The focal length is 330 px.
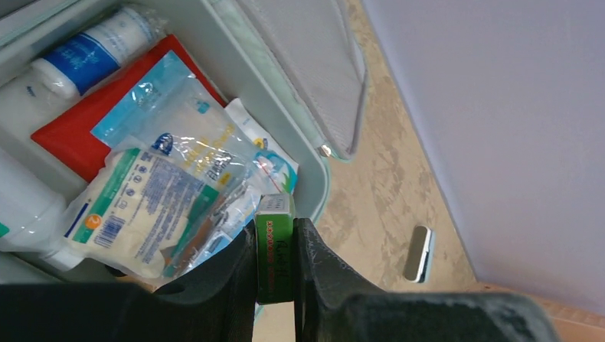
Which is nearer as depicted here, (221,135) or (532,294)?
(221,135)

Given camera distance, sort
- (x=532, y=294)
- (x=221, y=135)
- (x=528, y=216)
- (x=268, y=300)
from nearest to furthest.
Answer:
(x=268, y=300), (x=221, y=135), (x=528, y=216), (x=532, y=294)

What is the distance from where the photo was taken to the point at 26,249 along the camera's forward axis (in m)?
0.204

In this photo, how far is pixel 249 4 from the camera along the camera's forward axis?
0.827 feet

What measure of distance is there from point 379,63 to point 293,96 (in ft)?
0.941

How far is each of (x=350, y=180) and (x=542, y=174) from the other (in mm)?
346

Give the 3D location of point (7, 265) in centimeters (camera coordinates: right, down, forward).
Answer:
(-18.0, 5.7, 19.7)

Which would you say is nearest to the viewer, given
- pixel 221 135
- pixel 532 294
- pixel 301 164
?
pixel 221 135

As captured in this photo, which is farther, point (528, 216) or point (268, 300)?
point (528, 216)

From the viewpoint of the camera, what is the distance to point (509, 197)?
0.632 m

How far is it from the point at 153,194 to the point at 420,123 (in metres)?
0.508

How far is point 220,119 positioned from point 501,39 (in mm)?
401

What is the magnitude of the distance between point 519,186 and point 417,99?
0.248m

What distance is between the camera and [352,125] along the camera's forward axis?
1.254ft

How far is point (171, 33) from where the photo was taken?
0.286m

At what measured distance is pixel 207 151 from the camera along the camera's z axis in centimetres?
28.1

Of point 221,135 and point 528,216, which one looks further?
point 528,216

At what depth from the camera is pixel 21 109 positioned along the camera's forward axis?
0.224m

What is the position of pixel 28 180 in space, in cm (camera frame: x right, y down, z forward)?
(-17.3, 0.6, 20.4)

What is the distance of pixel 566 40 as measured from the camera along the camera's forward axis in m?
0.408

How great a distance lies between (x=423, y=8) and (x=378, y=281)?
1.419 feet

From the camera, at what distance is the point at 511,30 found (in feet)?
1.421

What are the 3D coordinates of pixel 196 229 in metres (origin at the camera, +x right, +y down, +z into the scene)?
(-0.087, 0.048, 0.269)
